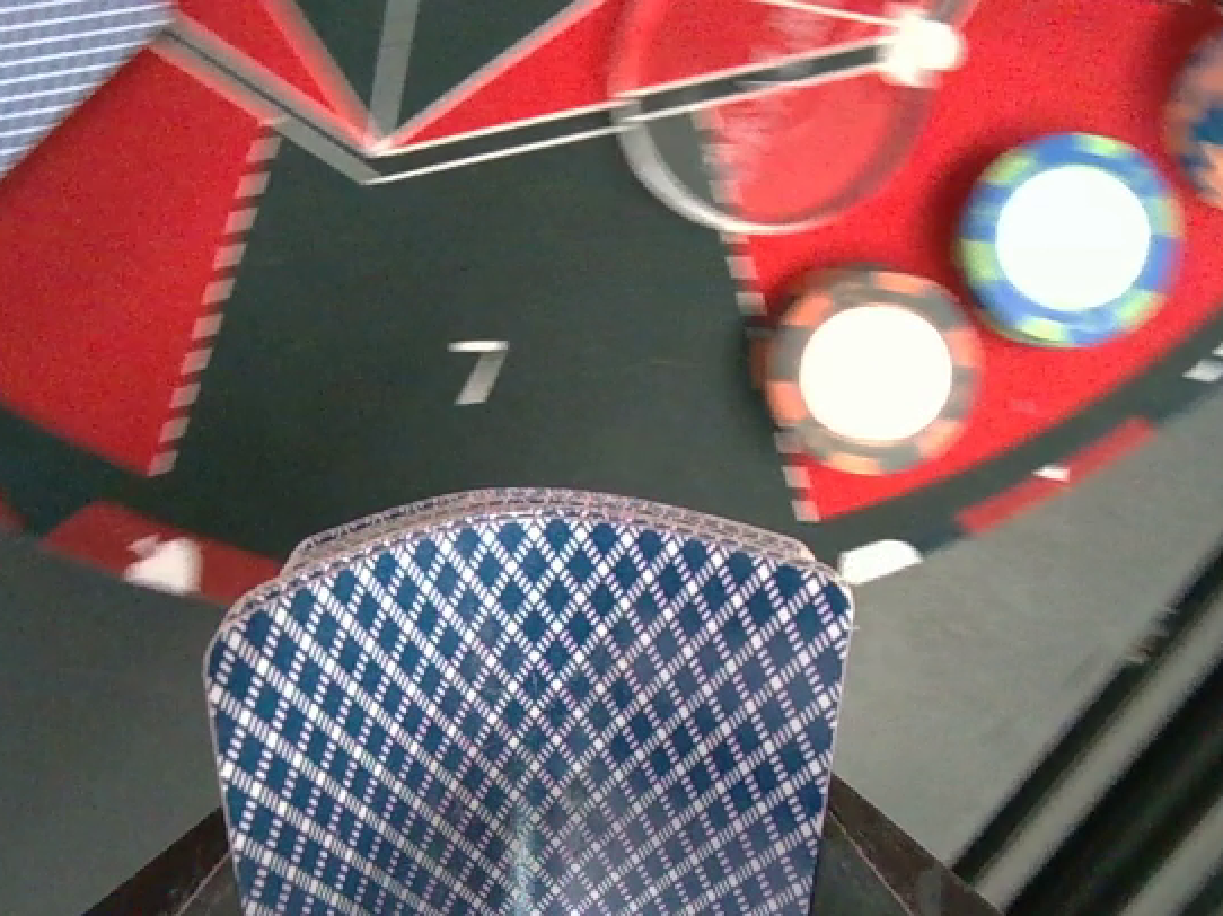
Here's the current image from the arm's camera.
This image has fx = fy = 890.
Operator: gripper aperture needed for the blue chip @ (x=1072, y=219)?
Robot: About 4.3 centimetres.
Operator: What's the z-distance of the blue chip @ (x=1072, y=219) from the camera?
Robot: About 17.0 centimetres.
